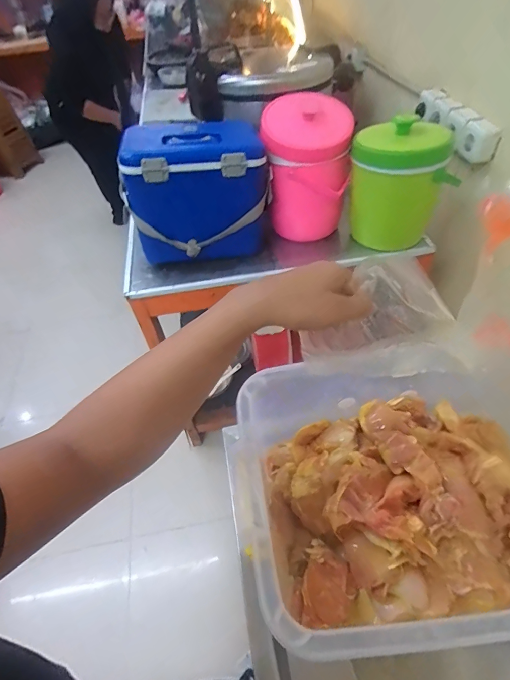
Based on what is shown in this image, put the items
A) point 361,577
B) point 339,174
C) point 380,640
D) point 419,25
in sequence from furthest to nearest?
point 419,25 → point 339,174 → point 361,577 → point 380,640

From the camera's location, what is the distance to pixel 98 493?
1.136 feet

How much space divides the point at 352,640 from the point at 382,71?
5.173 feet

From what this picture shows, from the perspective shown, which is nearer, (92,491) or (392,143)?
(92,491)

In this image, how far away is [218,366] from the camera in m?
0.357

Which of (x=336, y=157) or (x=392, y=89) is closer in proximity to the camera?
(x=336, y=157)

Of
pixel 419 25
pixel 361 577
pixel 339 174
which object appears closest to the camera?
pixel 361 577

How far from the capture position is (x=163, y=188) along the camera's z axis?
2.791ft

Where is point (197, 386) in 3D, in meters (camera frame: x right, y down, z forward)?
(-0.054, 0.044, 0.361)

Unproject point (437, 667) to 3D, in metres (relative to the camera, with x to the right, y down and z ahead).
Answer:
(0.331, 0.595, 0.693)

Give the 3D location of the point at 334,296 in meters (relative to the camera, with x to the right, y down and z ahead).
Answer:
(0.073, -0.041, 0.353)

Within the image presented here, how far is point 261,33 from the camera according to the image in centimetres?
134.4

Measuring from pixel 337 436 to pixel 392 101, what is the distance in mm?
1264

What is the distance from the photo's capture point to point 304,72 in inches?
38.37

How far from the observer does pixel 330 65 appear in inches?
39.93

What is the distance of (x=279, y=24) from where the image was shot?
1.345 m

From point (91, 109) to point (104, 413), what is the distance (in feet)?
7.018

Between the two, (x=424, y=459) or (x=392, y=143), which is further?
(x=392, y=143)

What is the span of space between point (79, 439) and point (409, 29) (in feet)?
4.888

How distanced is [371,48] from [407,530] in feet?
5.245

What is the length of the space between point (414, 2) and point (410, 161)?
673mm

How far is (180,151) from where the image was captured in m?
0.827

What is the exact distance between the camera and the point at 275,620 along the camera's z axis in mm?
312
